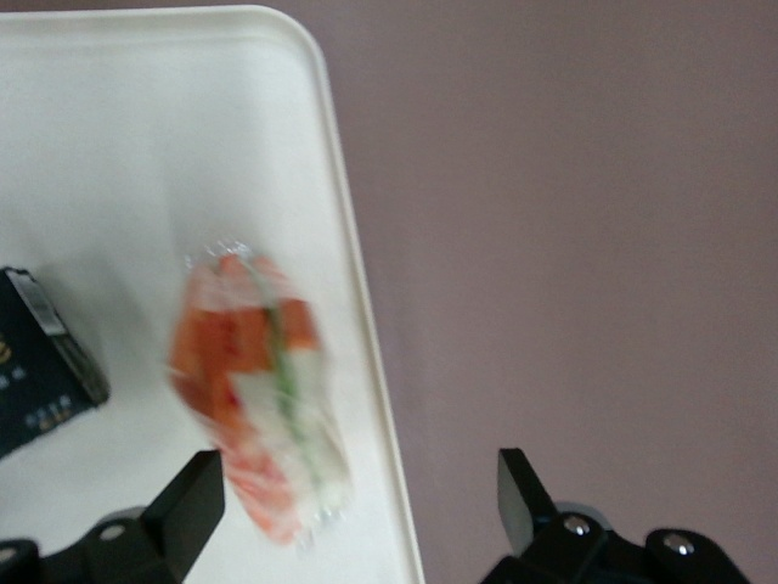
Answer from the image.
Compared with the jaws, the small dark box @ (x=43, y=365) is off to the left.
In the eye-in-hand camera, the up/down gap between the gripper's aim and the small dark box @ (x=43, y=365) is 16 mm up.
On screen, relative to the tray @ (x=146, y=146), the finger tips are lower.
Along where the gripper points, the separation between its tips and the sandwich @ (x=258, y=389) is 67 mm.
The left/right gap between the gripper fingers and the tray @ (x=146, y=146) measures 118 mm left.
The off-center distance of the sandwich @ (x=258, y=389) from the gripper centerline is 55 mm left.
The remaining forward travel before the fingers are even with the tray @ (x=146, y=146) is 98 mm.
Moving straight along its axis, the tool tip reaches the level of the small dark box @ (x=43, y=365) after 45 mm.
